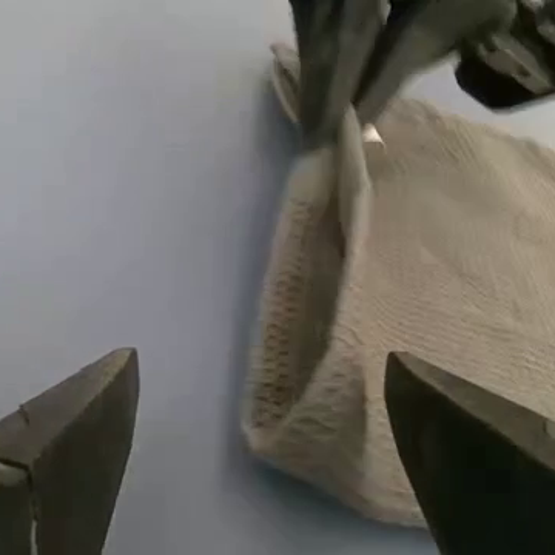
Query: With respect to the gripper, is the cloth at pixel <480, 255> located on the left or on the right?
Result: Going by the photo, right.
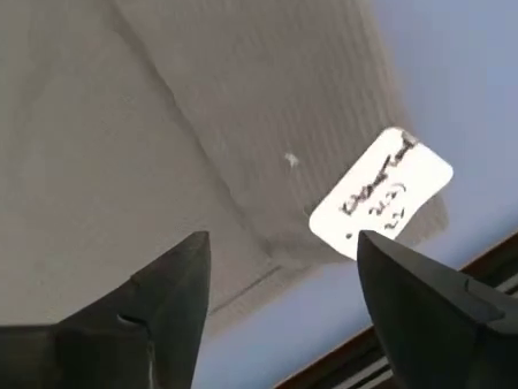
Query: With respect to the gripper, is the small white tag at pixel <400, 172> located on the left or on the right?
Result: Going by the photo, right.
